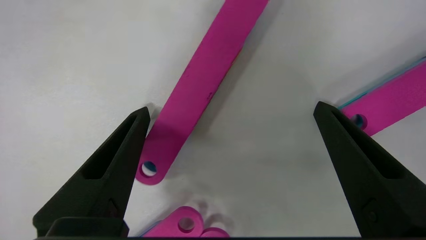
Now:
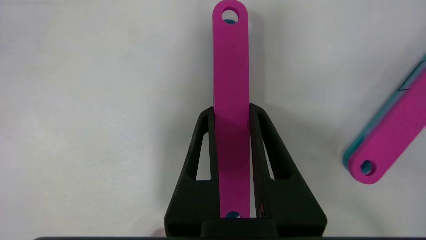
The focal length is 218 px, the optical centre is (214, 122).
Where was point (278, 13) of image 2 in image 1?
out of view
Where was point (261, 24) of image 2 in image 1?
out of view
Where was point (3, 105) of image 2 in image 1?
[25, 55]
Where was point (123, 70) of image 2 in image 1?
[153, 22]
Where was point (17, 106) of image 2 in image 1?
[38, 57]
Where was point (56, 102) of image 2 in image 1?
[79, 55]
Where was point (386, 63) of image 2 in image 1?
out of view
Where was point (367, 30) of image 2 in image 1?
out of view
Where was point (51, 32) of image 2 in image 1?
out of view
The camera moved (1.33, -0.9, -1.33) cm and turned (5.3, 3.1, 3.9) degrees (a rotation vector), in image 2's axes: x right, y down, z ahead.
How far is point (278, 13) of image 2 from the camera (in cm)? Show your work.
In image 1: out of view, so can't triangulate
Depth by eye ≈ 13.7 cm
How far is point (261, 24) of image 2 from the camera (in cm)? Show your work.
In image 1: out of view, so can't triangulate
Depth by eye ≈ 13.7 cm
